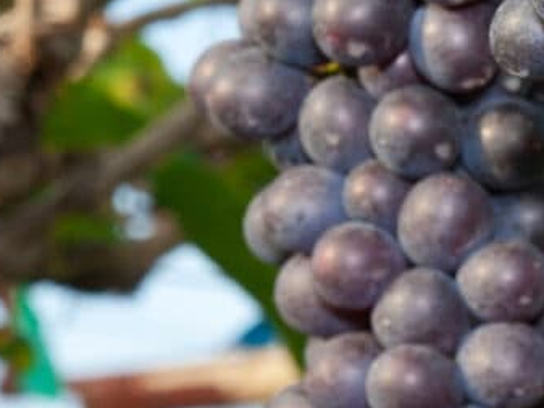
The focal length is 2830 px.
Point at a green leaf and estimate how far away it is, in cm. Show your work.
Pixel: (221, 218)
Endpoints: (186, 152), (297, 355)
Size in the image = √((297 - 186)² + (355 - 152)²) = 231 px
Actual size ≈ 7.2 cm
Distance = focal length × actual size / size in the image = 2830 × 7.2 / 231 = 88.2 cm
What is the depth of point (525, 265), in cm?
54.9
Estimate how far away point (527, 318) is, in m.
0.556
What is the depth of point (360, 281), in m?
0.555
